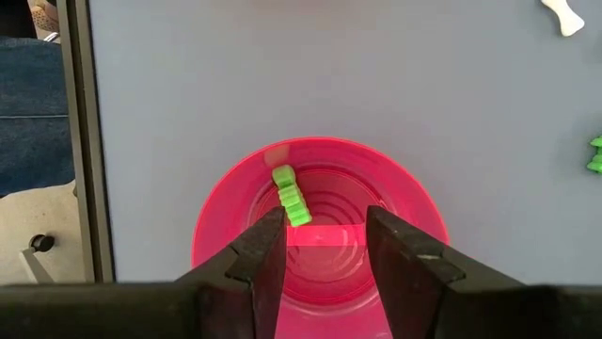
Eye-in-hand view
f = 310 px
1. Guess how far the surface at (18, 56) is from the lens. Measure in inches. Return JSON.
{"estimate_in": 15.4}
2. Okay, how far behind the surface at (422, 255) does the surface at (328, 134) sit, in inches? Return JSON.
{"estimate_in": 4.3}
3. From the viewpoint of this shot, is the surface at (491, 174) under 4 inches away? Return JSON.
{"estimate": false}
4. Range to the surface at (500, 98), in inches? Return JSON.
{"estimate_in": 6.4}
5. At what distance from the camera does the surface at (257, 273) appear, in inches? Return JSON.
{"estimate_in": 2.4}
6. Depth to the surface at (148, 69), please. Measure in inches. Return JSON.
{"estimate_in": 7.3}
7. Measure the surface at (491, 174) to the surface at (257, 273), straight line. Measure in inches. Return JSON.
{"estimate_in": 6.2}
